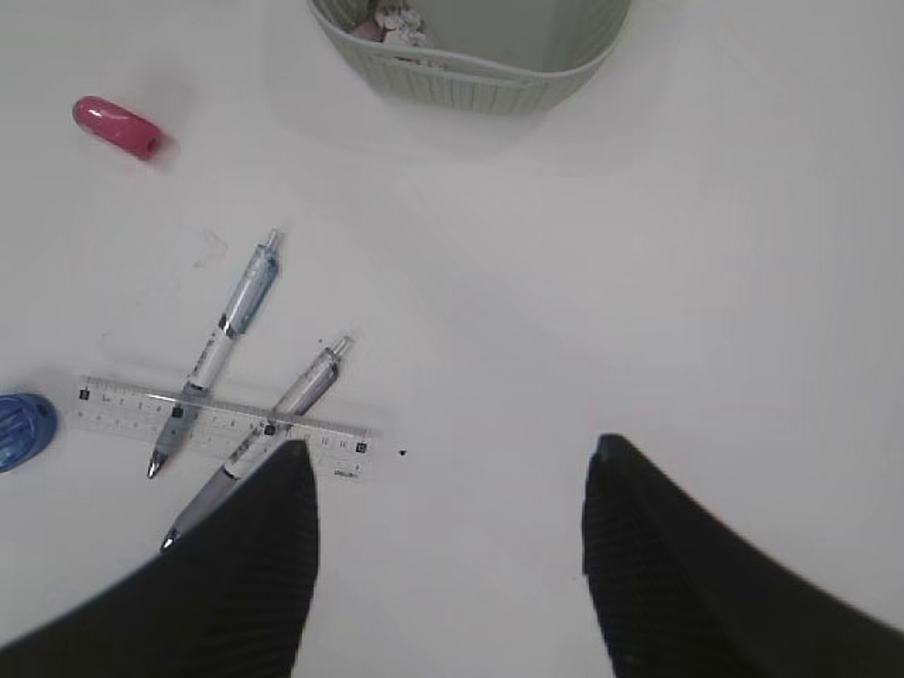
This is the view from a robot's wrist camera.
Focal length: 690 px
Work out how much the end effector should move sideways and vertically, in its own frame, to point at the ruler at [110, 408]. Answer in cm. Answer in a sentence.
In the gripper frame, pointing the fingers straight at the ruler at [110, 408] calls for a shift of 17.7 centimetres to the left and 12.8 centimetres down.

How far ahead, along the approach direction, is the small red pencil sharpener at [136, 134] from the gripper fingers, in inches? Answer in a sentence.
The remaining forward travel before the fingers are even with the small red pencil sharpener at [136, 134] is 10.9 inches.

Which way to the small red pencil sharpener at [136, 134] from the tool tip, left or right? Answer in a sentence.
Horizontally, the small red pencil sharpener at [136, 134] is offset from the gripper to the left.

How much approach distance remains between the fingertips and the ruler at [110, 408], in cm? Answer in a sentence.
Along the tool axis, the ruler at [110, 408] sits beyond the tool tip by 22.5 centimetres.

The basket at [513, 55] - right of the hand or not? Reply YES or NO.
YES

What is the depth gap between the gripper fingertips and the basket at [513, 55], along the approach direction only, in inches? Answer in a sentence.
The axial distance from the jaws to the basket at [513, 55] is 12.7 inches.

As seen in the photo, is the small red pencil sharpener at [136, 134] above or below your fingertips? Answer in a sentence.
The small red pencil sharpener at [136, 134] appears above the fingertips in the photo.

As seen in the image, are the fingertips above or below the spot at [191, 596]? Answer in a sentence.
The fingertips appear above the spot at [191, 596] in the image.

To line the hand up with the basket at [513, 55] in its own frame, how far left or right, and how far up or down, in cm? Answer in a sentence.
To line the gripper up with the basket at [513, 55] in its own frame, it should move 4.4 centimetres to the right and 4.2 centimetres up.

